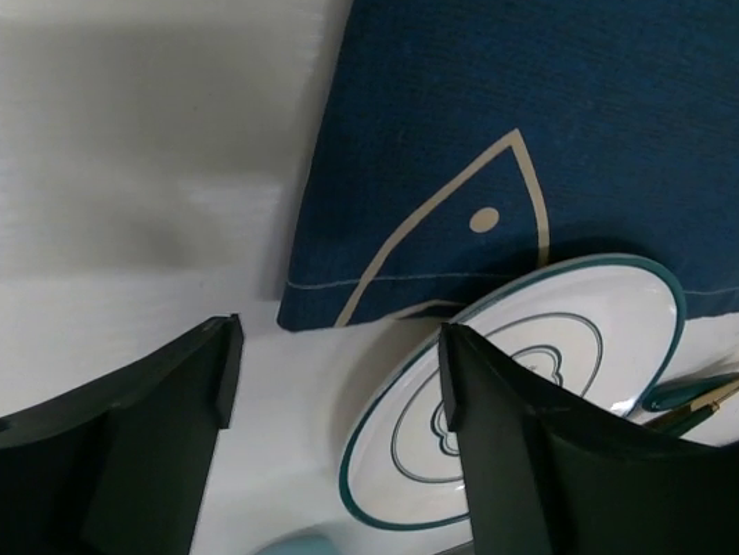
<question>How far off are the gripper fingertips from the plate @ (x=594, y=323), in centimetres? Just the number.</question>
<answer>15.3</answer>
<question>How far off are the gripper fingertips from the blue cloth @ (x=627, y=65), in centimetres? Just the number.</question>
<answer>12.1</answer>
